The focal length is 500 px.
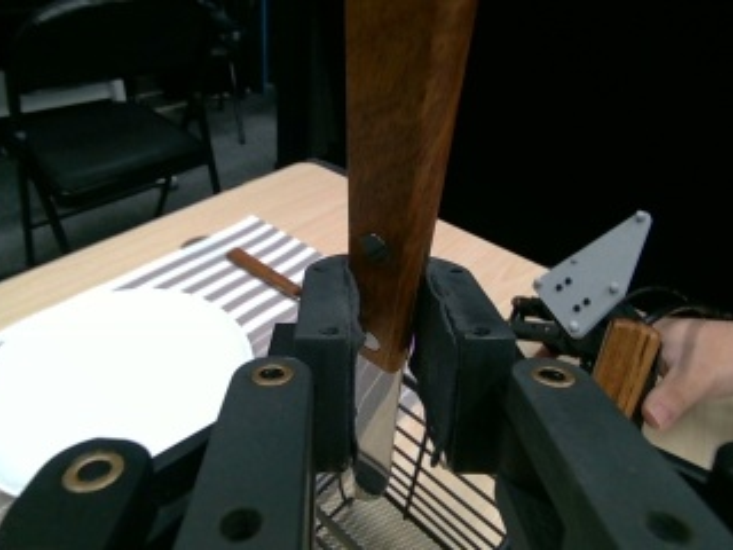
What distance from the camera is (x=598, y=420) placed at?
0.063 metres

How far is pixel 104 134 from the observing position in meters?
1.209

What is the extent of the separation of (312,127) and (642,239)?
1.483m

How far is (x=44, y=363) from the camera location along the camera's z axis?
37.8 cm

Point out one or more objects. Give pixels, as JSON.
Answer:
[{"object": "rack wires", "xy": [431, 507]}, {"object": "handle", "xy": [402, 150]}]

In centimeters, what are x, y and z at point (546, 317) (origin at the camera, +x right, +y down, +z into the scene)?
(14.5, 3.5, 41.1)

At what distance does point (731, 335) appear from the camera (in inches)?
13.37

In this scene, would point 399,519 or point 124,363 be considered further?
point 124,363

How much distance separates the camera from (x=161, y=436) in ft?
1.117

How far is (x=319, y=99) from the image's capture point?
1.639 metres

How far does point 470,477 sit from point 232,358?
7.89 inches

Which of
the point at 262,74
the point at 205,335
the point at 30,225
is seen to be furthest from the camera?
the point at 262,74

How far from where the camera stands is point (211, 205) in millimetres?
606

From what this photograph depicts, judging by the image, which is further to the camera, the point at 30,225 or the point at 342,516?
the point at 30,225

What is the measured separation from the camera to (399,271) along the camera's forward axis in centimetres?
9.1

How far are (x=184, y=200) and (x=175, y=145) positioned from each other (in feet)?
1.950

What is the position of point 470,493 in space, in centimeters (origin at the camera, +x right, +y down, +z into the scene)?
(7.0, 14.8, 33.8)

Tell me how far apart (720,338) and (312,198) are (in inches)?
17.82
